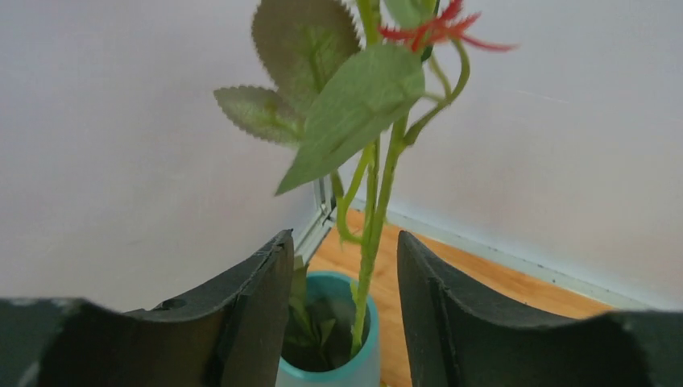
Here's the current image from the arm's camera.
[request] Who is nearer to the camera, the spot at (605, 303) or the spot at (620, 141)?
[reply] spot at (620, 141)
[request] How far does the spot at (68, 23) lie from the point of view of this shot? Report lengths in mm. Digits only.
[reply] 196
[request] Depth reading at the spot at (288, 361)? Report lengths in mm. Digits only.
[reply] 218
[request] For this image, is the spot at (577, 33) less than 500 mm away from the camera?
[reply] yes
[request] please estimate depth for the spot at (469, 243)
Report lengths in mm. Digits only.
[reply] 512
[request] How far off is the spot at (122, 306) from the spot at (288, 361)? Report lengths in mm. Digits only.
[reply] 171
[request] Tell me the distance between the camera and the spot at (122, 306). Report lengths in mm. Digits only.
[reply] 292
